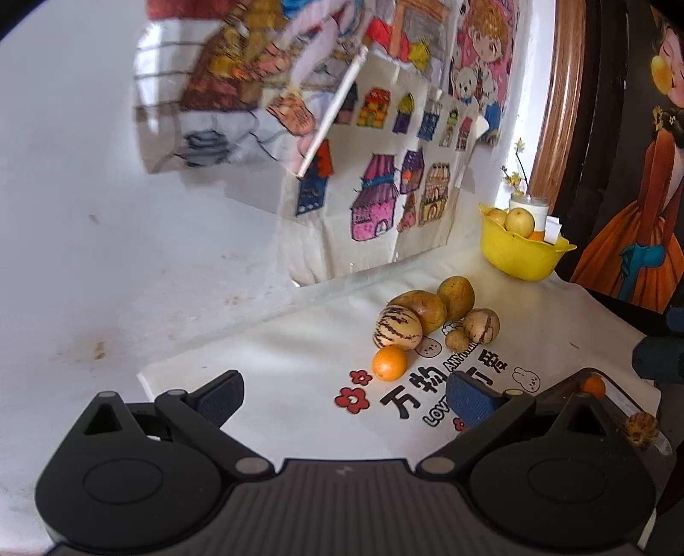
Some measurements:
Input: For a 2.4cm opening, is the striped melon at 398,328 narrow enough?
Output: No.
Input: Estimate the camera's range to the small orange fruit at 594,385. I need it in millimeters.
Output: 294mm.
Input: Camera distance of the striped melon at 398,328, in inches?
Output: 12.3in.
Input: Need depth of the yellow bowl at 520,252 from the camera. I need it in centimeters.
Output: 51.1cm.
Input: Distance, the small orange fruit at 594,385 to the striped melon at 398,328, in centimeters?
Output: 27.2cm.
